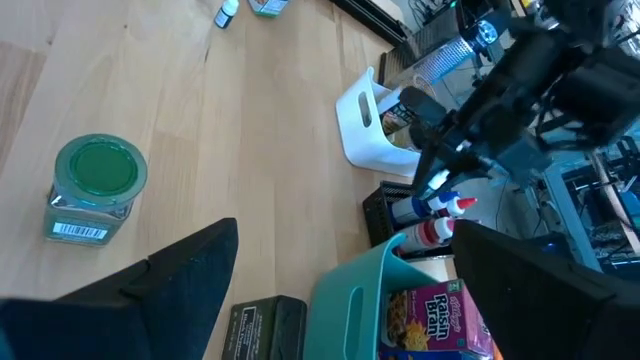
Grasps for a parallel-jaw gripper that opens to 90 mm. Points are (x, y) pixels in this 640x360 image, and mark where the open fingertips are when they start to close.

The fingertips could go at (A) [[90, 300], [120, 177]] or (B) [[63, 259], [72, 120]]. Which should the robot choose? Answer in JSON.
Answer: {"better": "B", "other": "finger_hits_object"}

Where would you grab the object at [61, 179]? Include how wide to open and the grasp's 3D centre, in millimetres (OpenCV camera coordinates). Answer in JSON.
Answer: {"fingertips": [[31, 166], [152, 202]], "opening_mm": 67, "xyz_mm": [-140, 5, 203]}

